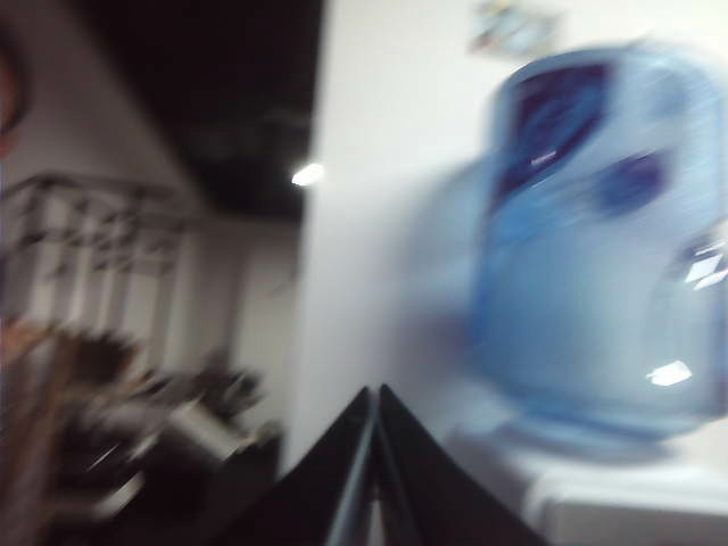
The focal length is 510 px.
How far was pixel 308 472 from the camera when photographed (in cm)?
7.4

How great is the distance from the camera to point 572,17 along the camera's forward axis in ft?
1.979

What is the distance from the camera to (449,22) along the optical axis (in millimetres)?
631

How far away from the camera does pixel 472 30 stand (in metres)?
0.627

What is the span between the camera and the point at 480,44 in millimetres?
621

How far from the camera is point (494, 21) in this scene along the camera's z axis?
62.9 centimetres
